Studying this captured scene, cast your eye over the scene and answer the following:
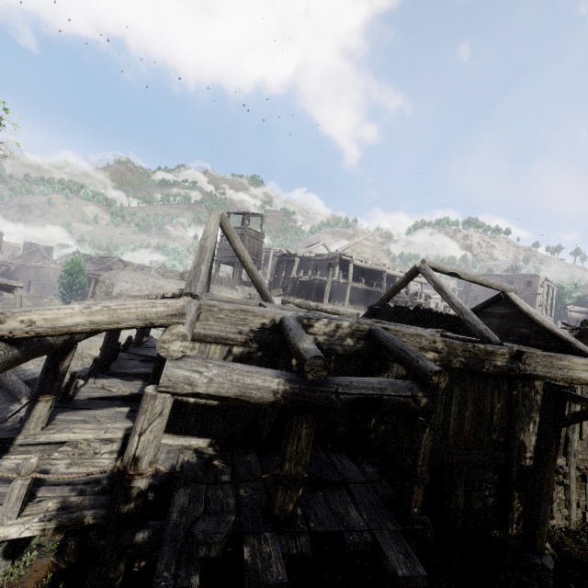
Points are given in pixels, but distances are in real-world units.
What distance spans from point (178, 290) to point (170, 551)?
8097 mm

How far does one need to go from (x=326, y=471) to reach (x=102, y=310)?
5060mm

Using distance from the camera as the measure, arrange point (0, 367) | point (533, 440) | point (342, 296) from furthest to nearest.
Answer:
point (342, 296) > point (533, 440) > point (0, 367)

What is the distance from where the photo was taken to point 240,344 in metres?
6.55

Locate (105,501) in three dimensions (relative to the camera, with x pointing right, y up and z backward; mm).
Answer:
(-2682, -2943, -4176)

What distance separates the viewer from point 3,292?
153 ft

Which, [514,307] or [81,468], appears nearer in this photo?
[81,468]

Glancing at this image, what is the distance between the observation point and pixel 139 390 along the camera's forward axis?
830cm

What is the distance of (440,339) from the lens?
8023 mm

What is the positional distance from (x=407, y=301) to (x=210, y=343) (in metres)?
29.7

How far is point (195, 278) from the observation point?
7.23 metres

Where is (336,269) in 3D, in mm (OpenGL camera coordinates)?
(4328, 2466, -29781)

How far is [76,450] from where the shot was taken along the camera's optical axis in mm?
5641

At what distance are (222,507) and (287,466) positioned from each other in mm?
1226

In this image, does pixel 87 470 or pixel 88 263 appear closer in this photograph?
pixel 87 470

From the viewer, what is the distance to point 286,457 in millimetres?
4605

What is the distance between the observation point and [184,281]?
2683 centimetres

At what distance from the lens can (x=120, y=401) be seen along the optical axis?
26.0ft

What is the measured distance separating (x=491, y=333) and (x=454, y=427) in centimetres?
335

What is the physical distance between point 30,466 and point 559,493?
13.1 meters

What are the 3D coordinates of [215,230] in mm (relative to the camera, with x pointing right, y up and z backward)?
(-2628, 2136, -9836)

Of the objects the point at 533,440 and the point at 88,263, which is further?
the point at 88,263

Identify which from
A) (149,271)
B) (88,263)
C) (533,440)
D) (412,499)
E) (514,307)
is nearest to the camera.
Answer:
(412,499)
